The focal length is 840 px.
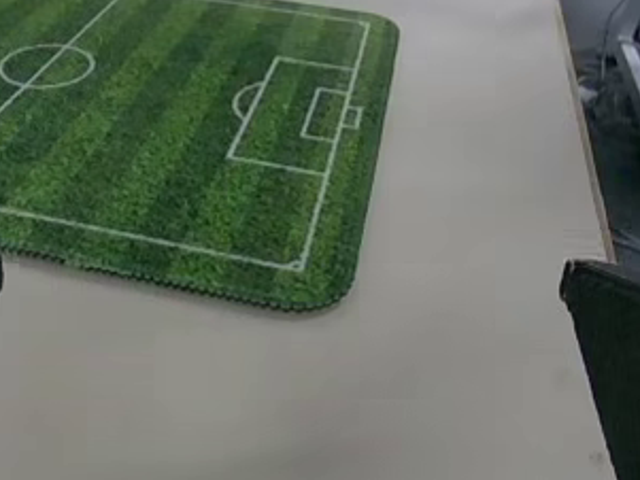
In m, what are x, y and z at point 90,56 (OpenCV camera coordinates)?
(-0.080, -0.065, 0.287)

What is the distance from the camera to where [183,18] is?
0.325 m

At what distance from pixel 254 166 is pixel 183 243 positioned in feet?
0.140

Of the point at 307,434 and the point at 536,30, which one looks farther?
the point at 536,30

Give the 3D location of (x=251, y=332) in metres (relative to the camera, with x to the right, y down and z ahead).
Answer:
(-0.015, 0.020, 0.185)

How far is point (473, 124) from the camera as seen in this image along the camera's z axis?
28.2cm

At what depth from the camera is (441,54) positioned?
32.5cm

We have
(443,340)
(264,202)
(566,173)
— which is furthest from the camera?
(566,173)

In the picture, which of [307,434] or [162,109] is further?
[162,109]

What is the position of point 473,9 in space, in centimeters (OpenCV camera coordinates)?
(6.5, -10.0, 37.1)

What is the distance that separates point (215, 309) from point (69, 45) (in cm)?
15.0

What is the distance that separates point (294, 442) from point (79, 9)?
0.735 ft

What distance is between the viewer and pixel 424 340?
0.190 metres

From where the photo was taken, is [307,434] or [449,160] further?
[449,160]

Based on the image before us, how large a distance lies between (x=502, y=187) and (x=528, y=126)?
44mm

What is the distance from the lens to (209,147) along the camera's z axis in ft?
0.803

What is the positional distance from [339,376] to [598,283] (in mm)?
87

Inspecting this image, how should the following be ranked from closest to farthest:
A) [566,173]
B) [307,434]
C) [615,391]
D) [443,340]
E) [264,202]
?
[615,391]
[307,434]
[443,340]
[264,202]
[566,173]

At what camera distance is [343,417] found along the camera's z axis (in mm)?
168

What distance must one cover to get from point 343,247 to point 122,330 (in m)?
0.061

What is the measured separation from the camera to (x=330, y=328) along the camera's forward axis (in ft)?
0.624

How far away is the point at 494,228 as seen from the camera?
232 mm

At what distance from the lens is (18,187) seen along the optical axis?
0.216 meters
